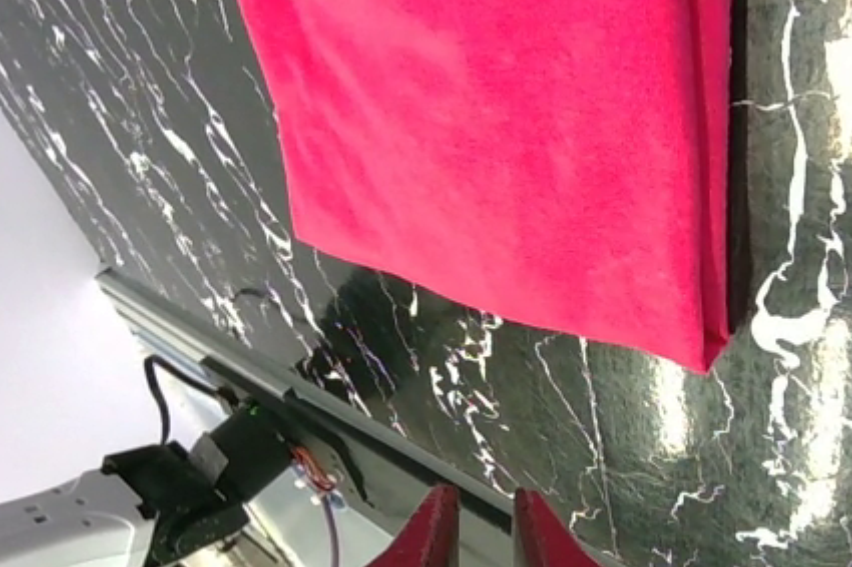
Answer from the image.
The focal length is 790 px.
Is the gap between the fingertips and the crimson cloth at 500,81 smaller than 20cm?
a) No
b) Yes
b
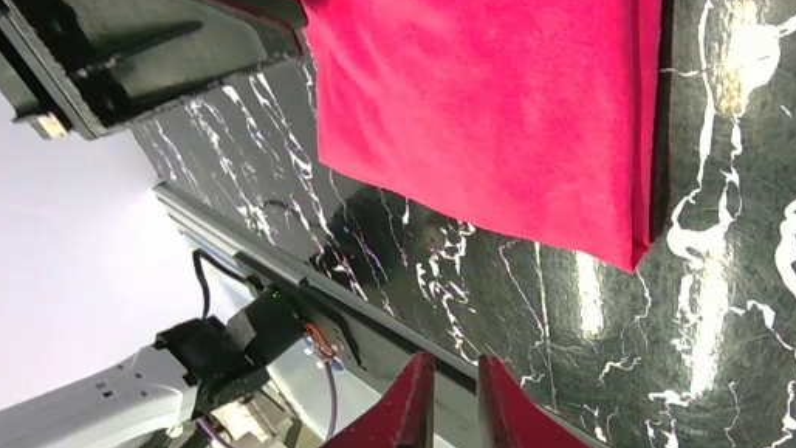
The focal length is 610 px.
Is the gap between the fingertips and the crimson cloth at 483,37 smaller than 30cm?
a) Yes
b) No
a
